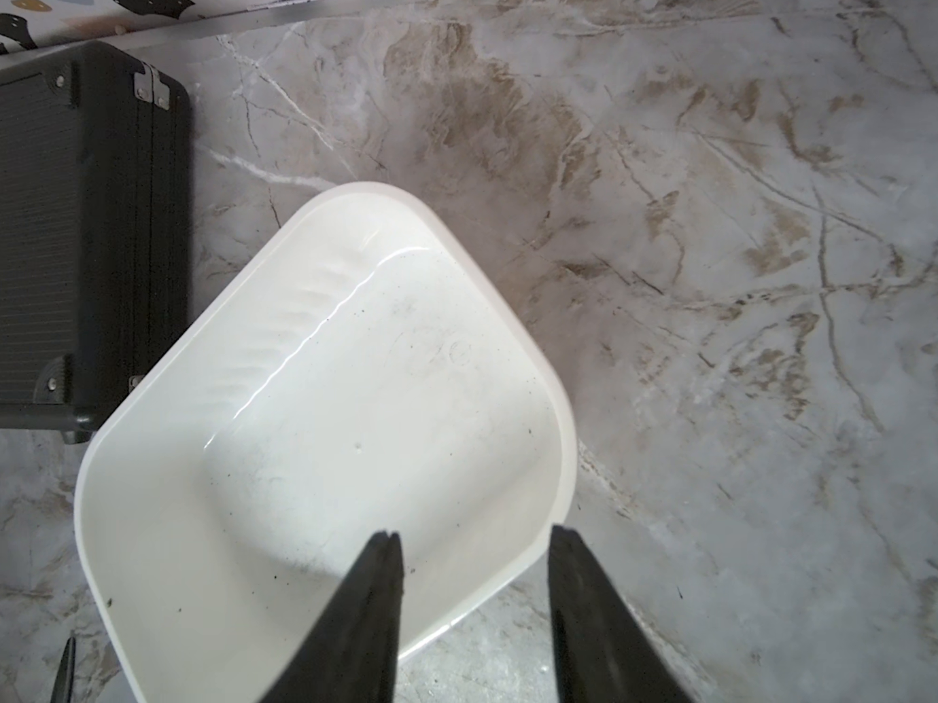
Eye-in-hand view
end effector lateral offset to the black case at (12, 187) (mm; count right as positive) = -277
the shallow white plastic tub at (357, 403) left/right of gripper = left
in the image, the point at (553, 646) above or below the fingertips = below
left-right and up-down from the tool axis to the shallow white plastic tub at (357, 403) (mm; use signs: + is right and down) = [-70, 82]
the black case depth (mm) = 270
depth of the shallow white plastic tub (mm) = 263
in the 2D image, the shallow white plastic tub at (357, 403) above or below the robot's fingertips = above
